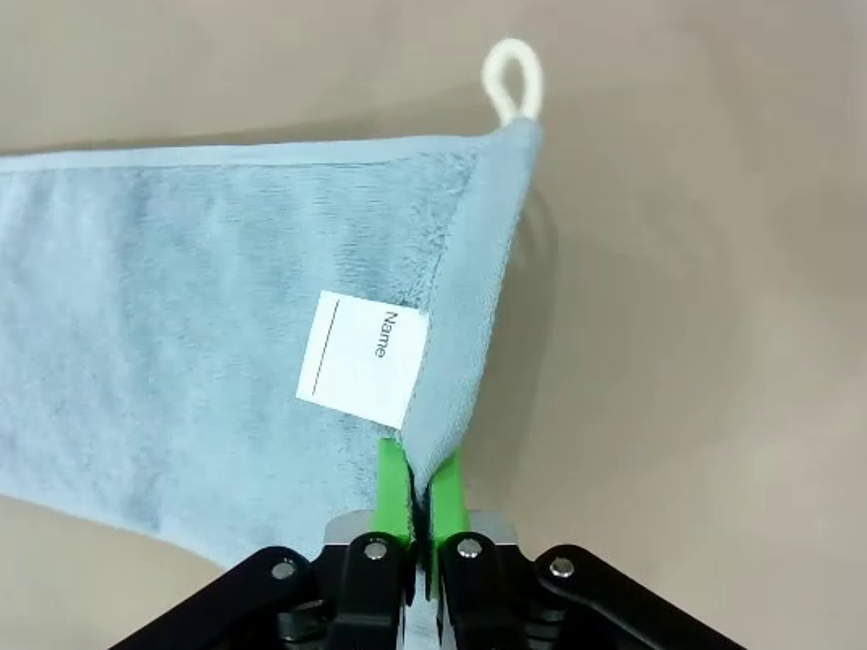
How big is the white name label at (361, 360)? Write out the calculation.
Real span ≈ 2.8 cm
Endpoints: (348, 413), (377, 303)
Span in the image = sqrt((377 - 348)^2 + (413 - 303)^2) = 114 px
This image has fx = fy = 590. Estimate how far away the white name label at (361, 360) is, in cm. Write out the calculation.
Depth = focal length * real span / span in the image = 590 * 2.8 / 114 = 14.5 cm
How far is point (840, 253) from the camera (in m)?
0.206
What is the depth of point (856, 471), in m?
0.224
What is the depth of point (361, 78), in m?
0.213
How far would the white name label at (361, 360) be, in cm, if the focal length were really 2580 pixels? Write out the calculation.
Depth = focal length * real span / span in the image = 2580 * 2.8 / 114 = 63.4 cm
